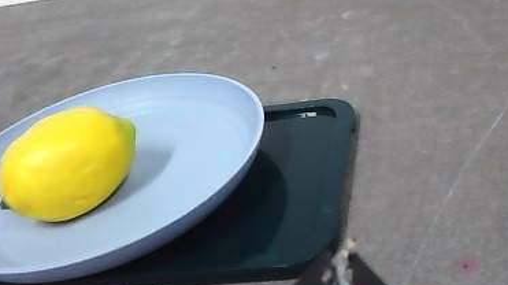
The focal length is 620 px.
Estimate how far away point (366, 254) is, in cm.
30.9
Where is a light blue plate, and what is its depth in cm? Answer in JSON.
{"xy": [197, 122], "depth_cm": 41.7}
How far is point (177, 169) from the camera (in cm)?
38.4
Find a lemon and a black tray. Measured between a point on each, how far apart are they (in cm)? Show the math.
Lemon: at (70, 160), depth ≈ 33.4 cm
Black tray: at (282, 218), depth ≈ 33.7 cm
Gap in the image plane ≈ 11.8 cm
Depth gap = 33.7 - 33.4 = 0.3 cm
Total distance = √(gap in the image plane² + depth gap²) = √(11.8² + 0.3²) = 11.8 cm
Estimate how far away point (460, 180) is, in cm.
34.5
